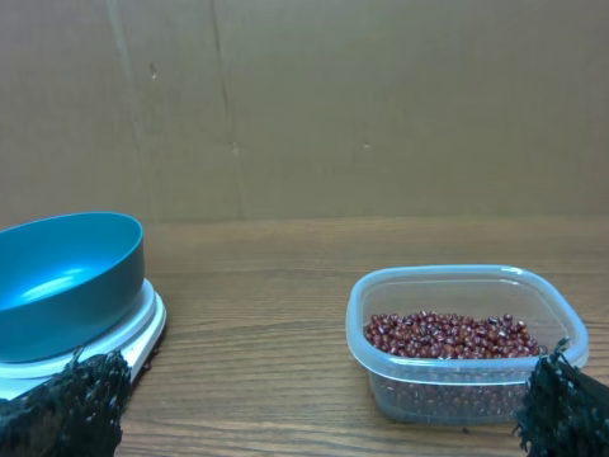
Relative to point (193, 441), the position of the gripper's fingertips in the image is higher.
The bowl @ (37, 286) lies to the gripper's left.
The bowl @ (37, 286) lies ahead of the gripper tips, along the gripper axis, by 26.5 cm.
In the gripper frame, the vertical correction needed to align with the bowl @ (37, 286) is 14.8 cm down.
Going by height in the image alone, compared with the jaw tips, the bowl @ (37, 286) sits higher.
